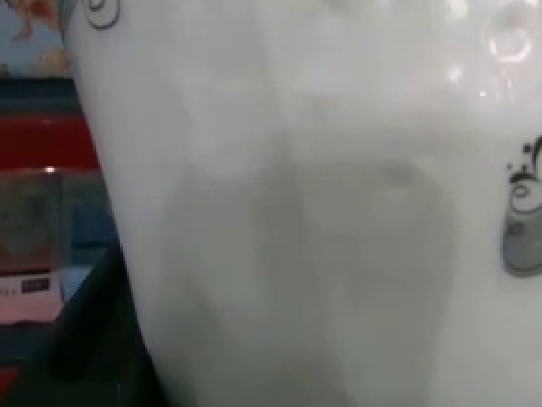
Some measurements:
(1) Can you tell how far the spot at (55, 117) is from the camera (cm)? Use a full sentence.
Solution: In this image, the depth of the spot at (55, 117) is roughly 43 centimetres.
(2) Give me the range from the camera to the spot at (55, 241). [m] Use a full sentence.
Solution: The distance from the camera to the spot at (55, 241) is 0.80 metres.
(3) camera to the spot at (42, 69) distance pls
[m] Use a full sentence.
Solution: The spot at (42, 69) sits 0.42 metres from the camera.
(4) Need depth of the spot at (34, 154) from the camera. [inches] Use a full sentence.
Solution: The estimated depth of the spot at (34, 154) from the camera is 17 inches.
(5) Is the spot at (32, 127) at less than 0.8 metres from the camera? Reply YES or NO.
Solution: YES
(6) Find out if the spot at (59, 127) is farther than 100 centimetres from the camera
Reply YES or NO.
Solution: NO
